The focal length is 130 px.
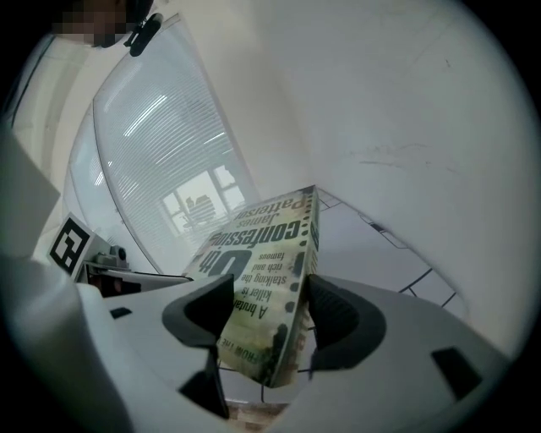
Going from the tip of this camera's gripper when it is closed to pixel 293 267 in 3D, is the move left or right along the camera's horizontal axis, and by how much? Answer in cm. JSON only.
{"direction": "right", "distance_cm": 2.5}

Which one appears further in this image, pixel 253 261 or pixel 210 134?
pixel 210 134

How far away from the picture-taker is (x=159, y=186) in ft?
1.974

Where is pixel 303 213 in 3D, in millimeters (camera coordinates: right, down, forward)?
(35, -2, 130)

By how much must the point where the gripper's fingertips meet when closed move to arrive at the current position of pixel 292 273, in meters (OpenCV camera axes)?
(0.024, -0.009, -0.016)

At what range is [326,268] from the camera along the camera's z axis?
0.202 metres

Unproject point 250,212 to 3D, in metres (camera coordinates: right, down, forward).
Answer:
(-0.027, -0.004, 0.174)

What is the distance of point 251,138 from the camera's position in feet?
1.663

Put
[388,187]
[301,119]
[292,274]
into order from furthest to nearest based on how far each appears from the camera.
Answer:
[301,119] → [388,187] → [292,274]

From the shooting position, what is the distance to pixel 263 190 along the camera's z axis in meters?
0.589

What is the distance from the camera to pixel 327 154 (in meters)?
0.355

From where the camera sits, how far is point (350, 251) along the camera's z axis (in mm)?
207

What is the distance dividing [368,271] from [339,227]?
132 mm

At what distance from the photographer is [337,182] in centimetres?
36.3

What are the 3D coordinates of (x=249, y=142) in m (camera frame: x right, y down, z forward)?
(-0.091, -0.320, 0.514)

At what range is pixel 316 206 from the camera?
140mm

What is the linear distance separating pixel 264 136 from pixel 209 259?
539mm

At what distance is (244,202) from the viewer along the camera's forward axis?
0.634m

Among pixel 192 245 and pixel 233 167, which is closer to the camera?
pixel 233 167

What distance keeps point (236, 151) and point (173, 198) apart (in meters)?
0.455

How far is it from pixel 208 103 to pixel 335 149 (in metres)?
0.602

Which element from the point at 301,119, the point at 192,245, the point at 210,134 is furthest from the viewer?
the point at 192,245

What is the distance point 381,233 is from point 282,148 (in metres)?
0.487

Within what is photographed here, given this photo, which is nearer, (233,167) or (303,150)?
(303,150)

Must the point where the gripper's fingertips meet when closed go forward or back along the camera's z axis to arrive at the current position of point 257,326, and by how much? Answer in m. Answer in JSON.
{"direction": "back", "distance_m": 0.038}

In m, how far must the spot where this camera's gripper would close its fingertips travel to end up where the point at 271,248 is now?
0.026

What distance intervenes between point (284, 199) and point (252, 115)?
0.525m
